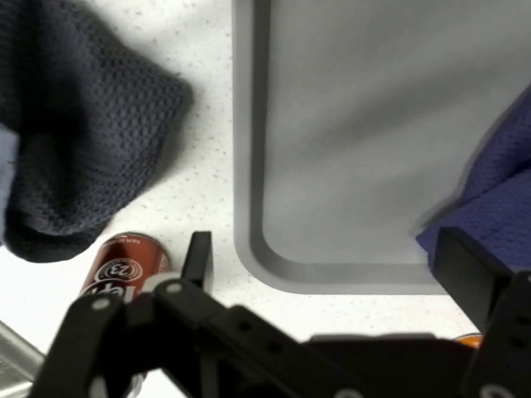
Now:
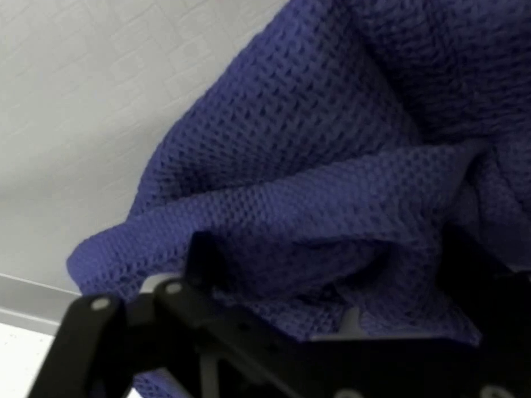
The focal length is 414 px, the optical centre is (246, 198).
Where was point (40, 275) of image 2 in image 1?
[364, 254]
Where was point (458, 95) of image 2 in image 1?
out of view
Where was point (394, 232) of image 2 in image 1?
out of view
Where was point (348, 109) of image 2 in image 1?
out of view
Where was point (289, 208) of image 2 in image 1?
out of view
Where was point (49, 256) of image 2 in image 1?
[375, 240]
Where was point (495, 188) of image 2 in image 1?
out of view
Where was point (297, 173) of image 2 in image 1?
out of view
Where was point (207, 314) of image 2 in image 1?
on the gripper
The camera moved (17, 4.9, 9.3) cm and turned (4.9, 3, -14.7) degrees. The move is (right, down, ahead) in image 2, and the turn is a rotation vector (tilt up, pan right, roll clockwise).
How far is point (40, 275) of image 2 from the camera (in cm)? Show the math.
In image 1: (364, 254)
Lens distortion: small
Without the rotation = (364, 254) rotated by (-4.9, -3, 14.7) degrees = (320, 315)
Shift in x = 320 − 40 = 280 px
Pixels from centre = 320 − 246 = 74 px
Depth = (focal length × move right − pixels from centre × move ahead) / shift = (414 × 17 − 74 × 9.3) / 280 = (7038 − 688.2) / 280 = 6349.8 / 280 = 22.7 cm
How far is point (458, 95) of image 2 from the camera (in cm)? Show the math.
In image 1: out of view, so can't triangulate
Estimated depth ≈ 14.4 cm
